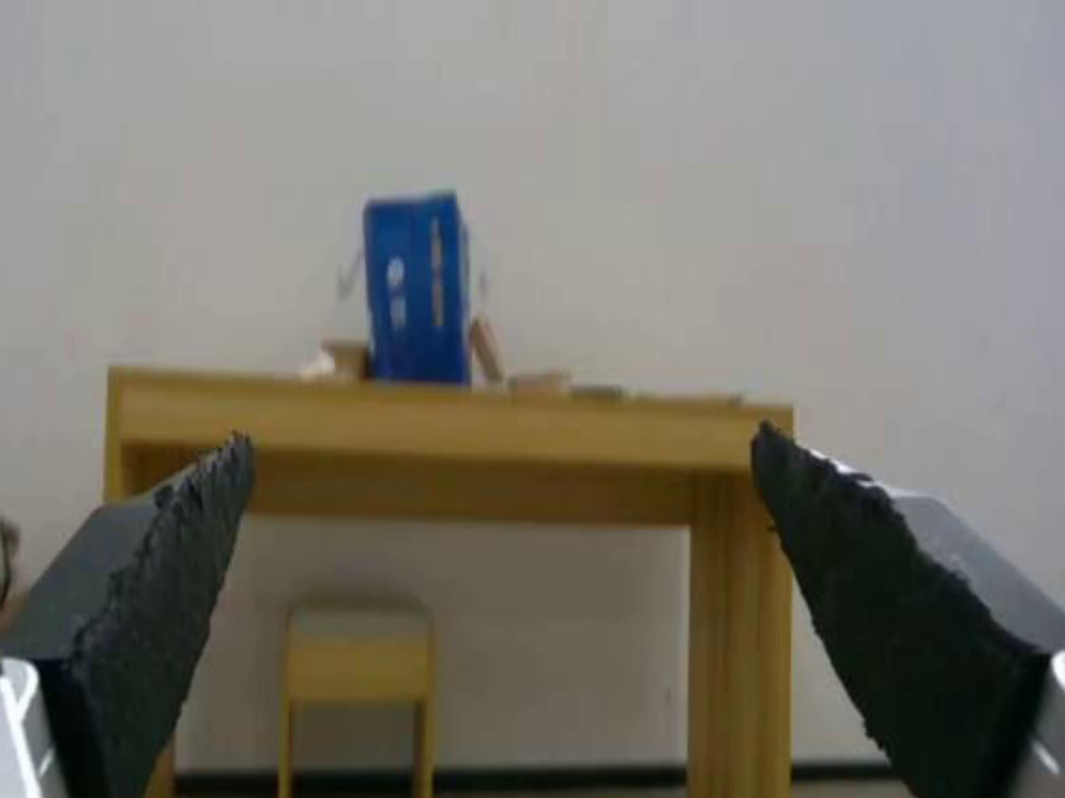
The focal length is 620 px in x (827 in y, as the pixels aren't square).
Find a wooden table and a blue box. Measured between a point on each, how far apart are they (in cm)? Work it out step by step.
Wooden table: pixel (443, 420), depth: about 126.2 cm
Blue box: pixel (416, 307), depth: about 133.4 cm
Gap in the image plane: about 19.6 cm
Depth gap = 133.4 - 126.2 = 7.2 cm
Total distance = sqrt(gap in the image plane^2 + depth gap^2) = sqrt(19.6^2 + 7.2^2) = 20.9 cm
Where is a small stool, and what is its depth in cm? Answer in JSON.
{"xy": [359, 668], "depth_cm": 137.4}
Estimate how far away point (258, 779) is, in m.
1.57
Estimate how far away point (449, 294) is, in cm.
132.4
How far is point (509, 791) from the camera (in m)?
1.66
